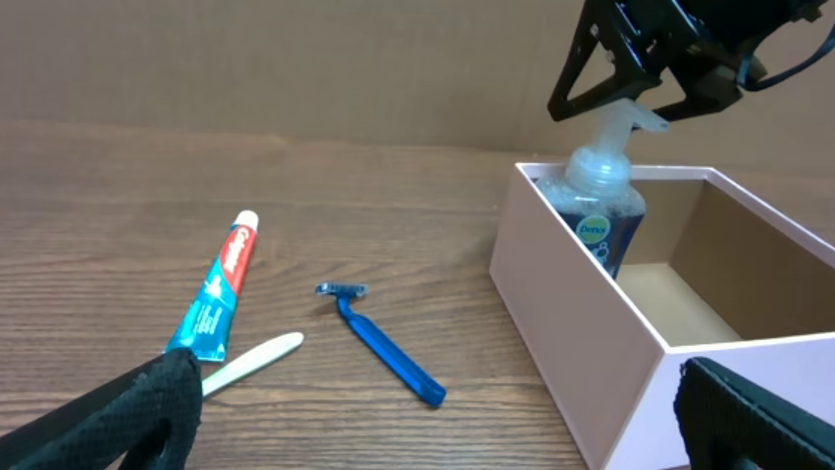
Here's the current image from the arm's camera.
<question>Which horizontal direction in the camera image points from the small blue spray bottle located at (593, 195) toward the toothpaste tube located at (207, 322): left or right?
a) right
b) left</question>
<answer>b</answer>
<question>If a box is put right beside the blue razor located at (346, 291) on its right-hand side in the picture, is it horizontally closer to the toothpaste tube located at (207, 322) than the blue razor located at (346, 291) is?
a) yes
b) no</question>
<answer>b</answer>
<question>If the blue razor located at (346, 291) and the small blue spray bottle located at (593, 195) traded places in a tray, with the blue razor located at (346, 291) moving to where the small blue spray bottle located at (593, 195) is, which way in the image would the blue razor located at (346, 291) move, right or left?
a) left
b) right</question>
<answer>b</answer>
